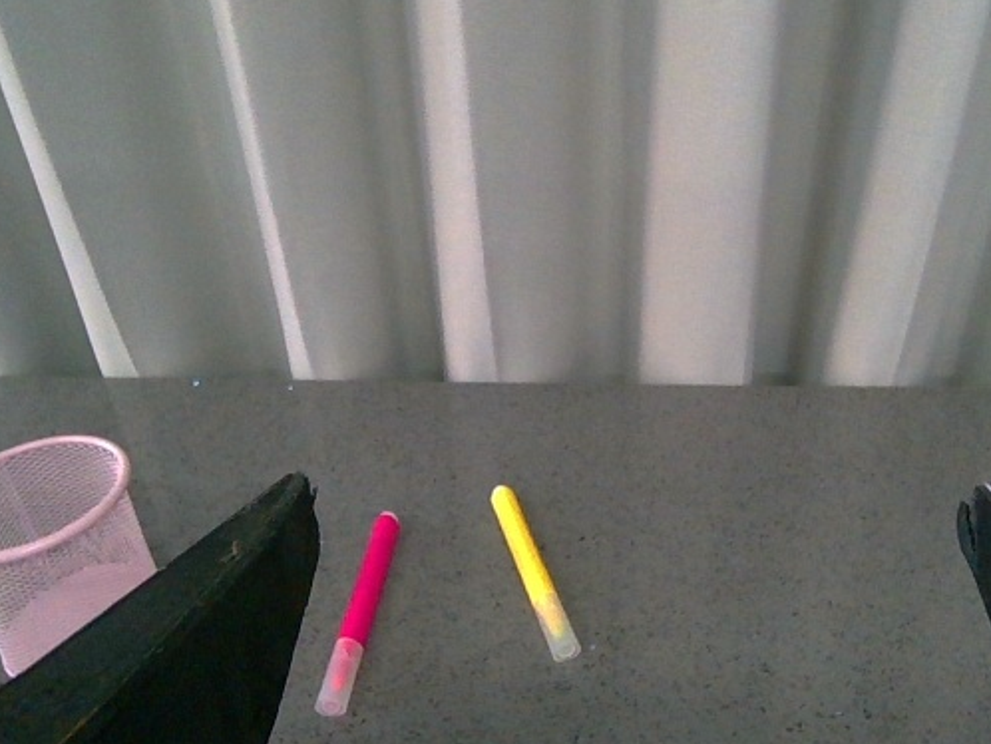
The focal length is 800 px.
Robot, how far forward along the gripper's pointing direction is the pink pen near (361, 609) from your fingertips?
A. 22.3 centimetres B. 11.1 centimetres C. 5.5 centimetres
A
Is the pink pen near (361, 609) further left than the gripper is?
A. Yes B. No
A
